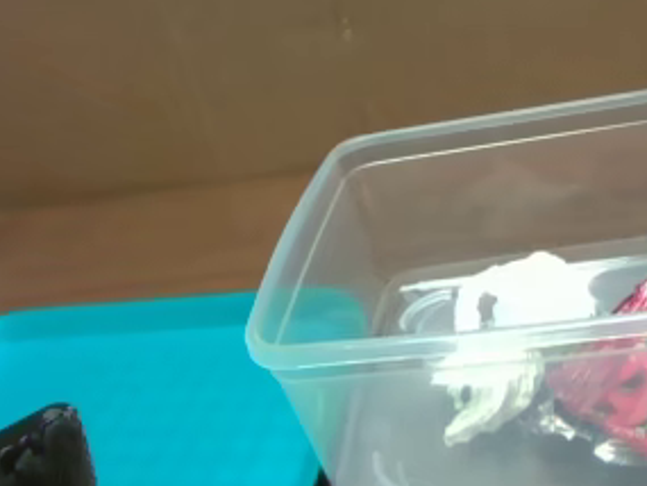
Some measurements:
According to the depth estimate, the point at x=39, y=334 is fifty-three centimetres from the camera.
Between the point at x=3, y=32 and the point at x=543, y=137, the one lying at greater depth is the point at x=3, y=32.
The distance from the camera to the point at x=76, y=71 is sixty-seven centimetres.
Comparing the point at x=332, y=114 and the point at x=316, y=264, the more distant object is the point at x=332, y=114.
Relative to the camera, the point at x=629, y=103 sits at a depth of thirty-six centimetres.
